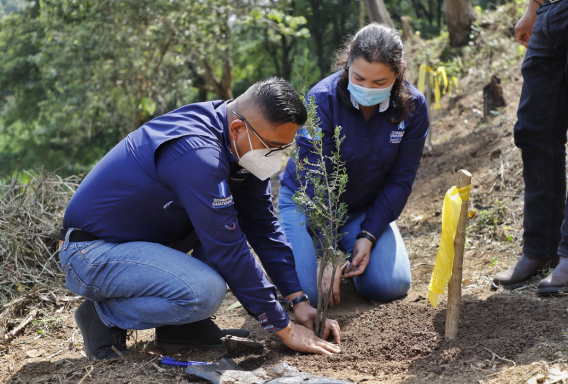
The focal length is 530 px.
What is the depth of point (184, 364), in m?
2.398
